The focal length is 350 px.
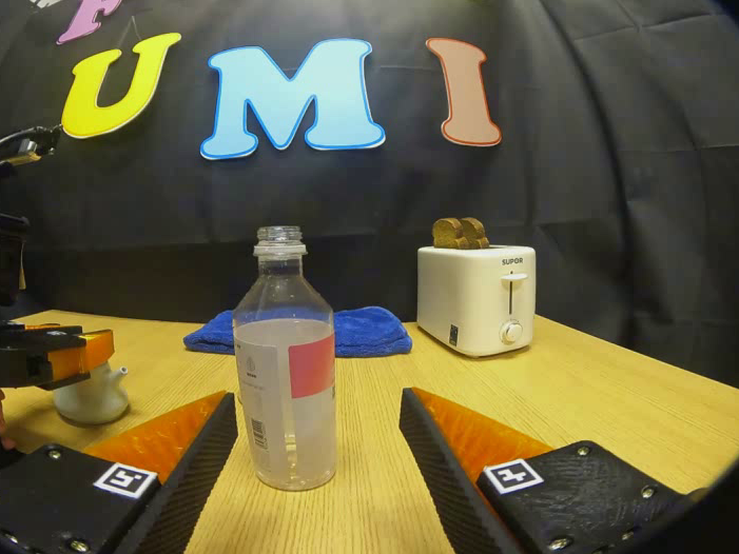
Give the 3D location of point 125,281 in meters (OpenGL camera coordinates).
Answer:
(-0.490, -0.021, -0.559)

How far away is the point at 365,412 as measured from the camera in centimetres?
31.1

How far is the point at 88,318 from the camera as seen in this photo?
0.547 metres

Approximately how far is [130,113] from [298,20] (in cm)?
43.2

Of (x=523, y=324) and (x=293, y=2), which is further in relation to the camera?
(x=293, y=2)

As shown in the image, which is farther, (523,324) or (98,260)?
(98,260)

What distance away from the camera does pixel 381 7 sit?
0.531 m

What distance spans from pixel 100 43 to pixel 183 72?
1.145ft

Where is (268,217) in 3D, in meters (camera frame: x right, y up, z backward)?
(-0.178, 0.119, -0.570)

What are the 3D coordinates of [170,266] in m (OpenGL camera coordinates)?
(-0.380, 0.016, -0.569)

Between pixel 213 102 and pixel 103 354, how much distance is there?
56.1 centimetres

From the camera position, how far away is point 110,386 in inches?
8.92

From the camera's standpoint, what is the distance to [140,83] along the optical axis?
0.475 m

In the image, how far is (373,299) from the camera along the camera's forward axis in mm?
629

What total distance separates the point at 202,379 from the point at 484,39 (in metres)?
0.919

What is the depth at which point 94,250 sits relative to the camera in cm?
53.0

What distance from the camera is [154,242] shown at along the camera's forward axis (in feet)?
1.810

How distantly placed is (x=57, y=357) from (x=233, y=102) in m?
0.582

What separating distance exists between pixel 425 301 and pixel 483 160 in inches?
12.87

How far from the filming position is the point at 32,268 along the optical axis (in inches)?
20.21
